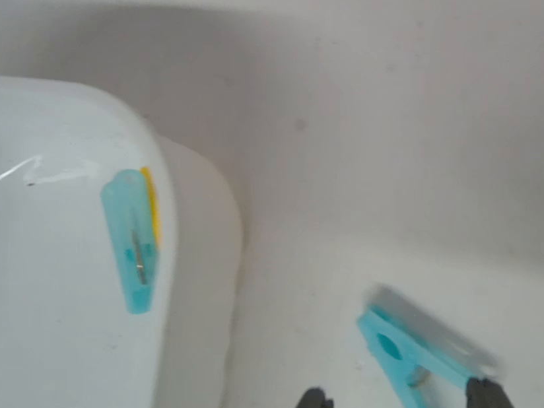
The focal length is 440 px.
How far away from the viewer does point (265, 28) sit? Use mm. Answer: 197 millimetres
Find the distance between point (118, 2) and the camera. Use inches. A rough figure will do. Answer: 9 inches
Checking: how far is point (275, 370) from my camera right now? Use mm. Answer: 191 millimetres
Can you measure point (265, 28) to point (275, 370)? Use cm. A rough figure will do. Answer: 14 centimetres
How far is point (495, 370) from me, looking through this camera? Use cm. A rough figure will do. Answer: 16 centimetres
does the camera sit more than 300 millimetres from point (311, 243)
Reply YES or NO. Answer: NO
